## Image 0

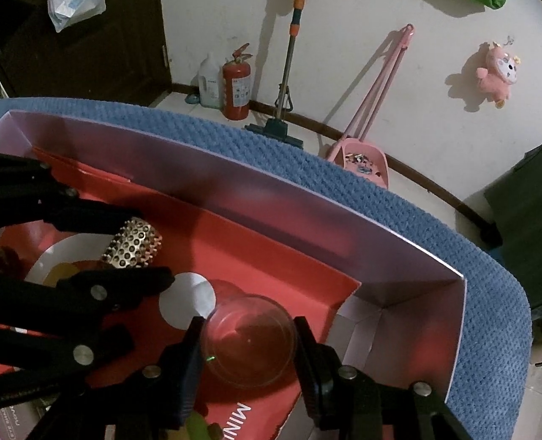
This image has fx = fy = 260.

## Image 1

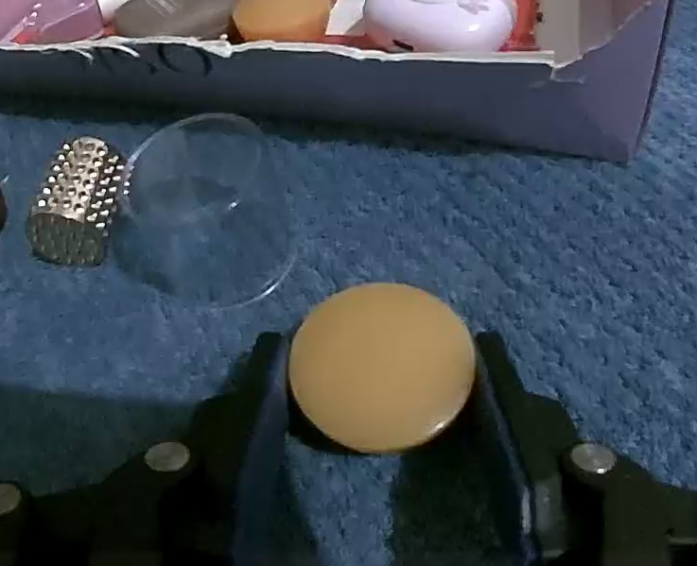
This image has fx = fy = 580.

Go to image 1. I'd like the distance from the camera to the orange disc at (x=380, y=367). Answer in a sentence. The z-distance from the camera to the orange disc at (x=380, y=367) is 11cm.
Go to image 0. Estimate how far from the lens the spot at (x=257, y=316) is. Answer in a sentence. Measured from the camera, the spot at (x=257, y=316) is 10cm away.
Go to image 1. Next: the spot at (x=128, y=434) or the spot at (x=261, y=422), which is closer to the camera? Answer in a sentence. Looking at the spot at (x=128, y=434) and the spot at (x=261, y=422), what sits nearer the lens is the spot at (x=261, y=422).
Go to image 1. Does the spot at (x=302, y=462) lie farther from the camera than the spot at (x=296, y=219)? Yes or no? no
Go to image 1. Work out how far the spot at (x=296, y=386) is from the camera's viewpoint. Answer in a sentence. Relative to the camera, the spot at (x=296, y=386) sits at a depth of 11cm.
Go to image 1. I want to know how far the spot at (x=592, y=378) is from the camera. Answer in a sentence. The estimated depth of the spot at (x=592, y=378) from the camera is 12cm.
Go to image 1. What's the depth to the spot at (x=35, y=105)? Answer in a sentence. Along the camera's viewing axis, the spot at (x=35, y=105) is 21cm out.
